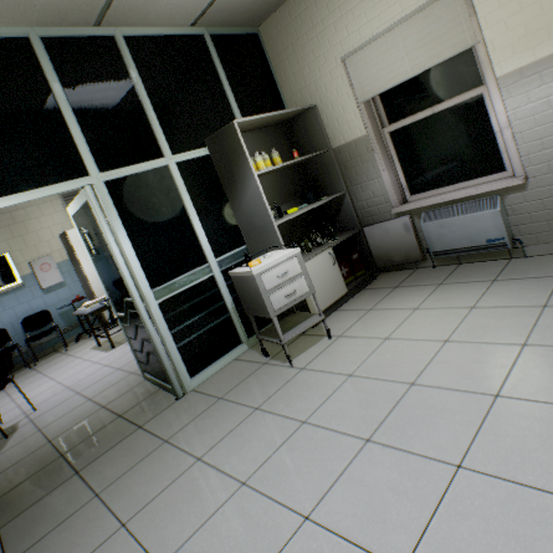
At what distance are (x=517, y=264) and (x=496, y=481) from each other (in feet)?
7.95

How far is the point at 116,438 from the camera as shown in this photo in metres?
3.45

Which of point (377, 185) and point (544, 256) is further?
point (377, 185)

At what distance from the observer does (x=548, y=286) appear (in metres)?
2.91

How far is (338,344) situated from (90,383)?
3420mm

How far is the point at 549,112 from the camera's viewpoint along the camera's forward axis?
293cm

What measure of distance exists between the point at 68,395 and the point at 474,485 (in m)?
4.73

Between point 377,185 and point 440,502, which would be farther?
point 377,185

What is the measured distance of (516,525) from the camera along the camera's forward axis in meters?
1.48

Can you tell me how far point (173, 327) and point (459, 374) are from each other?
241 centimetres

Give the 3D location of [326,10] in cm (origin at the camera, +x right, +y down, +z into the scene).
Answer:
(52, -279, 385)

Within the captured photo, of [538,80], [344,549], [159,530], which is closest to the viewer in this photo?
[344,549]

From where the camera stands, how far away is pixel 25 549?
8.35 feet

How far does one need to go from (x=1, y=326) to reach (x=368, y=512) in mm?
8102

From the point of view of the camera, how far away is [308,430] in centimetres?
248

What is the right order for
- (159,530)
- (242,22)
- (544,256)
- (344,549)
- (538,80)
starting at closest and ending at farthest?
(344,549) → (159,530) → (538,80) → (544,256) → (242,22)

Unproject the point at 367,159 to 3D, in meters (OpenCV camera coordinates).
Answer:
(1.02, -1.32, 4.29)

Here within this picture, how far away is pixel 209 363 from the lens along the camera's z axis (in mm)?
3911

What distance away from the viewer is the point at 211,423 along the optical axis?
304 cm

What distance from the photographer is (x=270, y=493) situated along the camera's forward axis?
2.13 metres

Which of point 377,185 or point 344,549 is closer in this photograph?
point 344,549

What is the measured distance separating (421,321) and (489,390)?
108cm

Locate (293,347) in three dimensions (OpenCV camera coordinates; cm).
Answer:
(17, 63, 374)
